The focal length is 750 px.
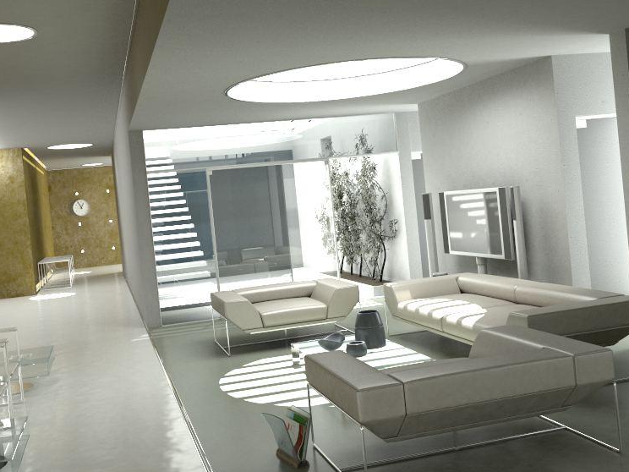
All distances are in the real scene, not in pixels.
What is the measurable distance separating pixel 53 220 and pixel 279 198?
616 inches

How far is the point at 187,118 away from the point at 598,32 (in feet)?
16.5

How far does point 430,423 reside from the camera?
398cm

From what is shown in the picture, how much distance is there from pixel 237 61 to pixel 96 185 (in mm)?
19603

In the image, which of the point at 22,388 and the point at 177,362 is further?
the point at 177,362

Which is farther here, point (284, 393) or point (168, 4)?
point (284, 393)

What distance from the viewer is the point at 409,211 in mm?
11241

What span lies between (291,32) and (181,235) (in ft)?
18.4

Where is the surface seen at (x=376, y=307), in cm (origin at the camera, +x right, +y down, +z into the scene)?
(83, 96, 1019)

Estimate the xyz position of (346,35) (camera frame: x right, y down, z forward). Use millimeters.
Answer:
(231, -1462, 5450)

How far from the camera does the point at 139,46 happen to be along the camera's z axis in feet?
21.2

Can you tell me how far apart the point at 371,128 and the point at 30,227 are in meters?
9.40

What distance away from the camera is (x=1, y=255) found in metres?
16.3

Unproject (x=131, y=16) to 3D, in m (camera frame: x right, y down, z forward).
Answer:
(-1.62, -1.94, 6.51)

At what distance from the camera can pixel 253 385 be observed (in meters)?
6.45

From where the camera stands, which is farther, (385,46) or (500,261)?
(500,261)

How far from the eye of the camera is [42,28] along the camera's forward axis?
259 inches

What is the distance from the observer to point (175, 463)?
4.64m

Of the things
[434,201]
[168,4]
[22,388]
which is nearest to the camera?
[168,4]

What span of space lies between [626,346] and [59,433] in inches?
187

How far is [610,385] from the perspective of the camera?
5526 millimetres

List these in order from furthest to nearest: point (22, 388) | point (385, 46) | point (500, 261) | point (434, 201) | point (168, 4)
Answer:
point (434, 201) → point (500, 261) → point (22, 388) → point (385, 46) → point (168, 4)

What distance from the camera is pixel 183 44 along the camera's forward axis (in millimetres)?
5157
